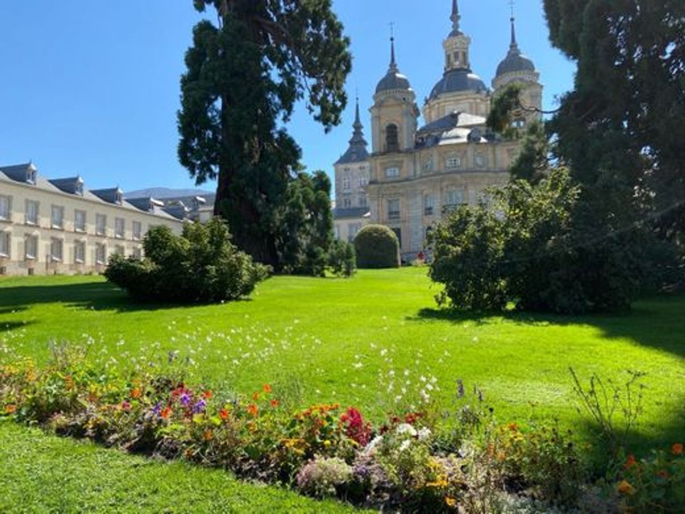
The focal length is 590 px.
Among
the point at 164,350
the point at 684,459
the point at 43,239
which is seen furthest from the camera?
the point at 43,239

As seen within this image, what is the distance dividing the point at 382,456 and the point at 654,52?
17407 mm

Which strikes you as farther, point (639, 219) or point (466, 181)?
point (466, 181)

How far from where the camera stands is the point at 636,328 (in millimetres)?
9484

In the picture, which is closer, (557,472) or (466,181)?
(557,472)

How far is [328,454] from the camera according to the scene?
3.85 m

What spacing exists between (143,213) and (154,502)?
54.1 m

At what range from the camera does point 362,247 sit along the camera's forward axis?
118 ft

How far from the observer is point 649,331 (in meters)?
9.18

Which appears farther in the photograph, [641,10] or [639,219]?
[641,10]

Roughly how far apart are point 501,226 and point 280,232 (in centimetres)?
1113

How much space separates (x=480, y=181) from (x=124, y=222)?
3305cm

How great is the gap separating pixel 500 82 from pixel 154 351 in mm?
61902

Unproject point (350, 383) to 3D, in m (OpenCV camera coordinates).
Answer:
(0.08, 1.27, 5.85)

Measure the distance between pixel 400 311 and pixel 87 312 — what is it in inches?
236

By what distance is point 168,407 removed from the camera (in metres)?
4.58

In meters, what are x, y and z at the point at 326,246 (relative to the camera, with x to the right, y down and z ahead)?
(-0.65, -0.42, 23.88)

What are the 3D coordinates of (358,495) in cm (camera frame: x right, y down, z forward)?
(10, 145, 355)

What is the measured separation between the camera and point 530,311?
11.8 meters

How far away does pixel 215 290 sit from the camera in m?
12.9

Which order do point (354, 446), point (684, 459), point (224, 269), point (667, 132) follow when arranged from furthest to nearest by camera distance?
point (667, 132)
point (224, 269)
point (354, 446)
point (684, 459)

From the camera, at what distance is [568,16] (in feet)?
61.7

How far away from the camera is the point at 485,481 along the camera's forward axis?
10.9 ft
